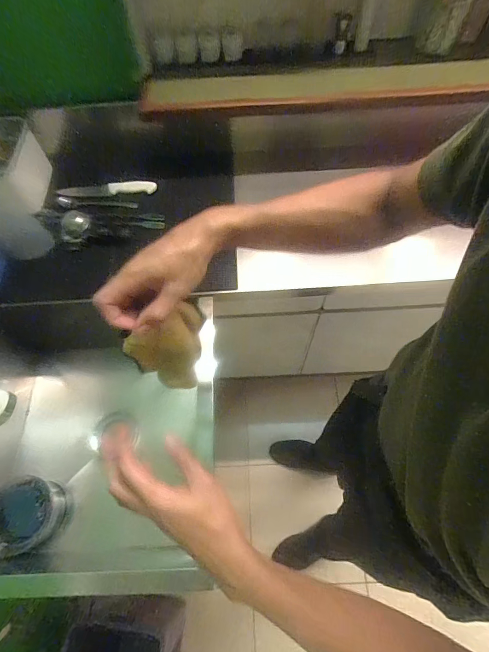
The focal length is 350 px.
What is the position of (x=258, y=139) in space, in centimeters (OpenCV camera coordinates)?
(3.4, -46.5, 85.9)

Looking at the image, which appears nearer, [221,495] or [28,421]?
[221,495]

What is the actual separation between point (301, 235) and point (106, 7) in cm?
71.2

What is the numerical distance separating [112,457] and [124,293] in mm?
687

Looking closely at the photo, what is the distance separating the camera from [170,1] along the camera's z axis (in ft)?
2.297

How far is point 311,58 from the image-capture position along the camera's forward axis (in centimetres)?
90.7

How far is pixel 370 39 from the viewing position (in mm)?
807

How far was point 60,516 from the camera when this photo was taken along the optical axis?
0.820m

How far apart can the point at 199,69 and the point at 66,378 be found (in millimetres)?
907

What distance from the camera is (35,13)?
70.2 centimetres

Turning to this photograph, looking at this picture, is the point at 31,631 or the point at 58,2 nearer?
the point at 58,2

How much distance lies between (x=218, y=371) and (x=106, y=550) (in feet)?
2.497

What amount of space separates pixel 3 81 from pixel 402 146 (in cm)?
95.7

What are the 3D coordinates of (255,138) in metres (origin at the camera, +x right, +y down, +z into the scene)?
(0.027, -0.461, 0.852)

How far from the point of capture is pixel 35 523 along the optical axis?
77.3 centimetres

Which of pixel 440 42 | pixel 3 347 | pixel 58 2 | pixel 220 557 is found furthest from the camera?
pixel 3 347

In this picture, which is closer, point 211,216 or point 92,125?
point 211,216

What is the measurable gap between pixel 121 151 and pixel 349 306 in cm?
74.2

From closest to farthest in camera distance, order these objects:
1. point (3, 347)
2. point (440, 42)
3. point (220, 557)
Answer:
point (220, 557) < point (440, 42) < point (3, 347)

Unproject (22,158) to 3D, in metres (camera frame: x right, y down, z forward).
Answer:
(-0.537, -0.405, 0.834)

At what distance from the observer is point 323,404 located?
1642mm

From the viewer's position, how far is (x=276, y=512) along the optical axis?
1359 mm

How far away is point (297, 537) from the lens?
130.0 centimetres
